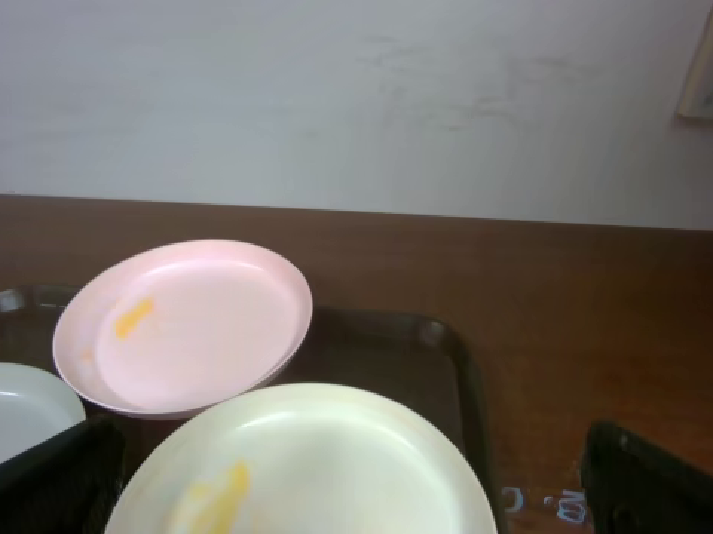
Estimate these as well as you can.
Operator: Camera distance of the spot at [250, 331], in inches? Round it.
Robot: 15 inches
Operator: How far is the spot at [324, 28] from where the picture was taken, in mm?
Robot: 525 millimetres
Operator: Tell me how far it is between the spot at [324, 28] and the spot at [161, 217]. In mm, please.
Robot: 294 millimetres
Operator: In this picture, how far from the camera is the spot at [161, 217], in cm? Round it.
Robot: 59 centimetres
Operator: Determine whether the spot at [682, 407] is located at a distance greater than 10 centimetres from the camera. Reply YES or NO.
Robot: YES
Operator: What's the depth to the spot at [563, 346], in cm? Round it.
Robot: 40 centimetres
